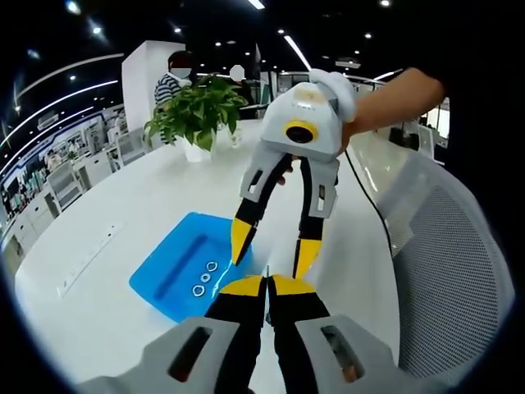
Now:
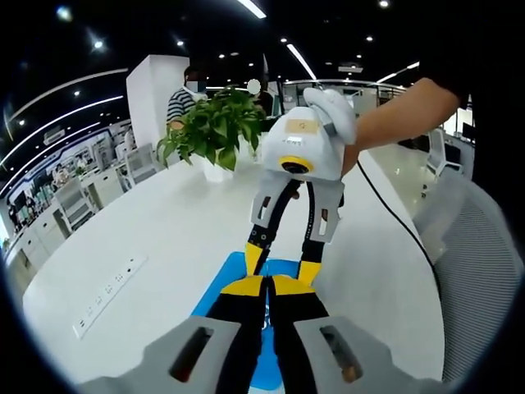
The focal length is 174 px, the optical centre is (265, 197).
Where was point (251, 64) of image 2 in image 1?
[247, 53]
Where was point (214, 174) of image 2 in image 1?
[194, 155]
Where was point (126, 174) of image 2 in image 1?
[117, 158]
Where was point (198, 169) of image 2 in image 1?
[180, 150]
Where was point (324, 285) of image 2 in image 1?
[270, 250]
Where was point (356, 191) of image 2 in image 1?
hidden
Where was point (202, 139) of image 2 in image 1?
[183, 121]
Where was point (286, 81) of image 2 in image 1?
[282, 72]
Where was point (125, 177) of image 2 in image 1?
[115, 161]
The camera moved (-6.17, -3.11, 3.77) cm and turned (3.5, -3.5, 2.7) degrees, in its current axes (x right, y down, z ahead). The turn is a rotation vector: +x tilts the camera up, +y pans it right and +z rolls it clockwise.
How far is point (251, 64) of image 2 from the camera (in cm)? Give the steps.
Same point in image 1: (247, 53)
Lens distortion: too large to triangulate
Depth: about 375.9 cm
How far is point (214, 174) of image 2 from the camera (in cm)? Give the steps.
Same point in image 1: (194, 155)
Lens distortion: too large to triangulate
Depth: about 62.5 cm
